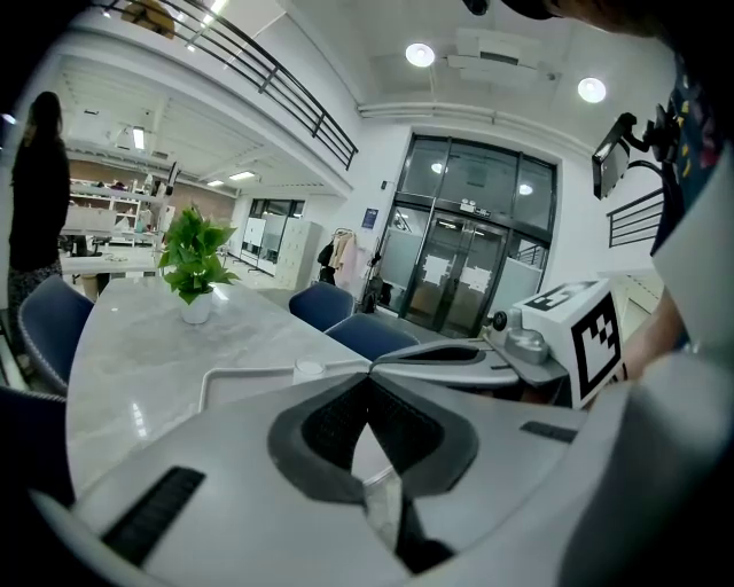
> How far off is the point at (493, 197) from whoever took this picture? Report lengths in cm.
approx. 292.9 cm
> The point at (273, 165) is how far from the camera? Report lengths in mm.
approx. 3132 mm
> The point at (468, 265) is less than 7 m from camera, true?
yes
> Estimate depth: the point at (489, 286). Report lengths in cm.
approx. 306.1 cm
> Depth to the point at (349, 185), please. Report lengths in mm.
approx. 3670 mm
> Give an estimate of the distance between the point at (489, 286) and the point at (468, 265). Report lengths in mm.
approx. 597 mm
